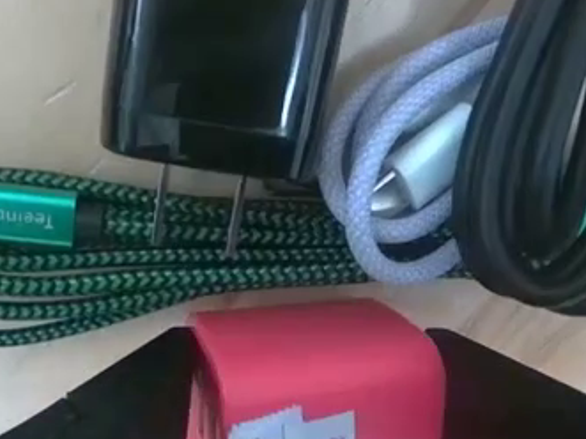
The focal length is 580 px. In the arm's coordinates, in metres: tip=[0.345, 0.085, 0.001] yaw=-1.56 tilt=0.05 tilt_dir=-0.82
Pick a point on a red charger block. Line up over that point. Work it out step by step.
Red charger block: pixel (305, 406)
Going straight down, the gripper lands at: (311, 349)
Offset right in the picture ~ -0.003 m
Offset up in the picture ~ 0.000 m
Picture right, in the arm's axes = (cos(yaw), sin(yaw)) = (cos(-1.56), sin(-1.56)) = (0.011, -1.000)
Picture up, in the arm's axes = (-sin(yaw), cos(yaw)) = (1.000, 0.011)
Move = offset right * picture right + offset up * picture up = -0.003 * (0.011, -1.000) + 0.000 * (1.000, 0.011) = (0.000, 0.003) m
Target = tip + move = (0.345, 0.085) + (0.000, 0.003) = (0.345, 0.088) m
Distance to move = sqrt(0.000**2 + 0.003**2) = 0.003 m
Already lined up (within 0.02 m)? 0.003 < 0.02, so yes
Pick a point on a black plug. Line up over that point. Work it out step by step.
Black plug: pixel (225, 34)
Going straight down, the gripper lands at: (311, 349)
Offset right in the picture ~ -0.015 m
Offset up in the picture ~ 0.055 m
Picture right, in the arm's axes = (cos(yaw), sin(yaw)) = (cos(-1.56), sin(-1.56)) = (0.011, -1.000)
Picture up, in the arm's axes = (-sin(yaw), cos(yaw)) = (1.000, 0.011)
Move = offset right * picture right + offset up * picture up = -0.015 * (0.011, -1.000) + 0.055 * (1.000, 0.011) = (0.055, 0.016) m
Target = tip + move = (0.345, 0.085) + (0.055, 0.016) = (0.400, 0.101) m
Distance to move = sqrt(0.055**2 + 0.016**2) = 0.057 m
Already lined up (within 0.02 m)? 0.057 >= 0.02, so no
